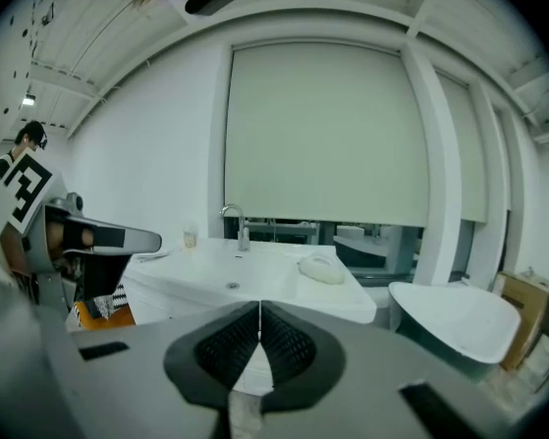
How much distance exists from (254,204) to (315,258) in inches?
23.92

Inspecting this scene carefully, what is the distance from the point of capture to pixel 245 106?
970 millimetres

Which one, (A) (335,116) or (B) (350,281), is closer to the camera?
(B) (350,281)

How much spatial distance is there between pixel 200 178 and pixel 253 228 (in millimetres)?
891

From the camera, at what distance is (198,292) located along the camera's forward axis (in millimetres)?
366

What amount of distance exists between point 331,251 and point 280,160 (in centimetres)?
66.7

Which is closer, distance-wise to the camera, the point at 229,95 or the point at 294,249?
the point at 294,249

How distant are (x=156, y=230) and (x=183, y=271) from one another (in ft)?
2.112

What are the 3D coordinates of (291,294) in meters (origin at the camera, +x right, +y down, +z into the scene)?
(0.058, 0.247, 0.459)

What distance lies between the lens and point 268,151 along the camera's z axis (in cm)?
98.2

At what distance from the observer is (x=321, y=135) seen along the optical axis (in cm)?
92.5

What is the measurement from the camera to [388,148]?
2.847 ft

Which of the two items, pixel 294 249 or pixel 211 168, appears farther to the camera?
pixel 211 168

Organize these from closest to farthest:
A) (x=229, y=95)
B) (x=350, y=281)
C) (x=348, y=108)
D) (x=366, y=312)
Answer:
(x=366, y=312) → (x=350, y=281) → (x=348, y=108) → (x=229, y=95)

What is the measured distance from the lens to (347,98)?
86.9cm

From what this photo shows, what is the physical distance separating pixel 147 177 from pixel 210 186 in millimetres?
590

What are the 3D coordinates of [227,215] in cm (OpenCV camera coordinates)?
(-35.3, -3.1, 107.3)

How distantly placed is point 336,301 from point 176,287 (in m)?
0.481

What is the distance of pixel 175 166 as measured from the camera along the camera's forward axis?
874mm

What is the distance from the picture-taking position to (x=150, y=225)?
94.4cm

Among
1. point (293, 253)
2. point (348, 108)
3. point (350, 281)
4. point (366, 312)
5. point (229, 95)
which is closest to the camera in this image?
point (366, 312)

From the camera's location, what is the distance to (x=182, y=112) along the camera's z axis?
835 millimetres

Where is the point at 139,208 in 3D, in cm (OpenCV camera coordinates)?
(-110.8, -10.0, 94.7)
